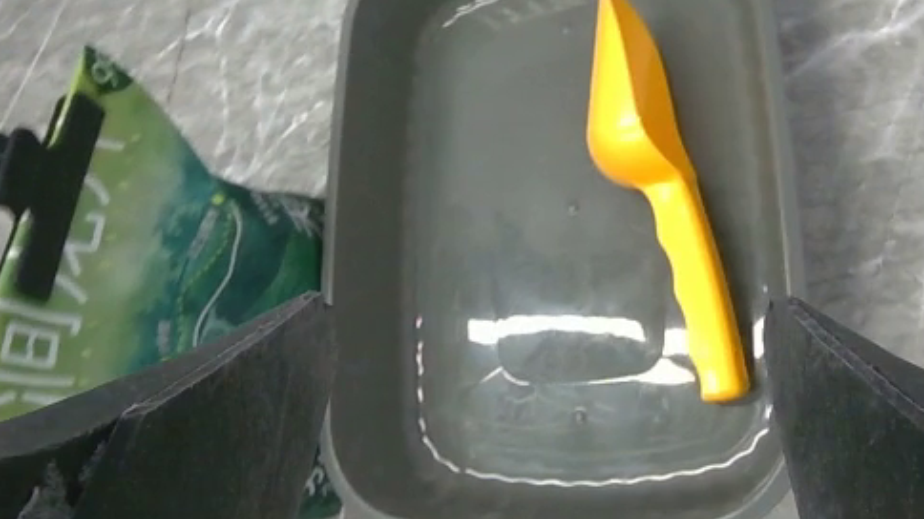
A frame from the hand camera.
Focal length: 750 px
**For 'the gripper does not have the black clip on its ___ side' to be accurate in the camera view, which word goes in the blank, left or right?**
right

**If this photo were flipped vertically, which side would the black clip be on, right or left?**
left

